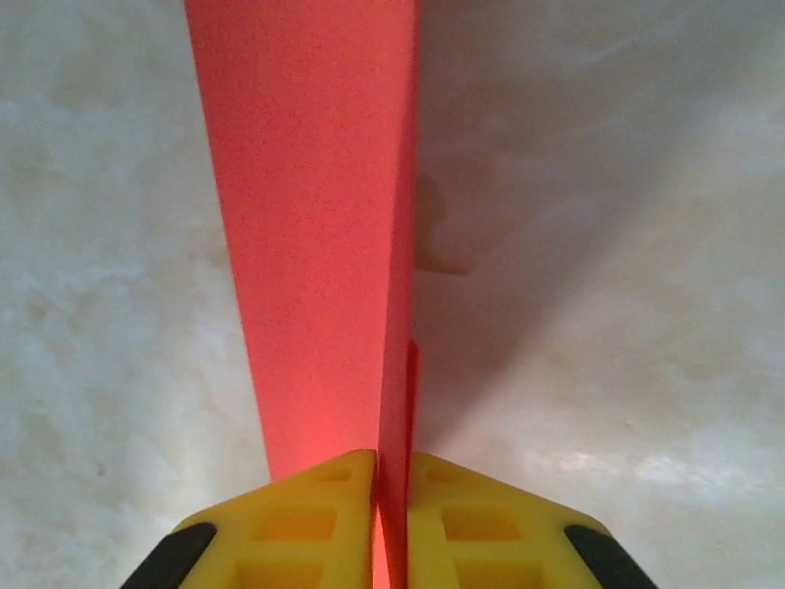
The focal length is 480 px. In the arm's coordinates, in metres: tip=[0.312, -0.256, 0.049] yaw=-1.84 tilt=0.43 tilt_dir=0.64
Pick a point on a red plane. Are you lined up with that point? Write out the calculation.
Red plane: at (313, 221)
Going straight down, the gripper lands at: (436, 402)
Gap right in the picture ≈ -0.037 m
Gap up in the picture ≈ 0.046 m
Picture right, in the arm's axes = (cos(yaw), sin(yaw)) = (cos(-1.84), sin(-1.84)) = (-0.266, -0.964)
Picture up, in the arm's axes = (-sin(yaw), cos(yaw)) = (0.964, -0.266)
Move = gap right × picture right + gap up × picture up = -0.037 × (-0.266, -0.964) + 0.046 × (0.964, -0.266) = (0.054, 0.023) m
Goal = tip + move = (0.312, -0.256) + (0.054, 0.023) = (0.366, -0.233) m
Length of the move = √(0.054² + 0.023²) = 0.059 m
Lined up (within 0.02 m)? 0.059 ≥ 0.02, so no
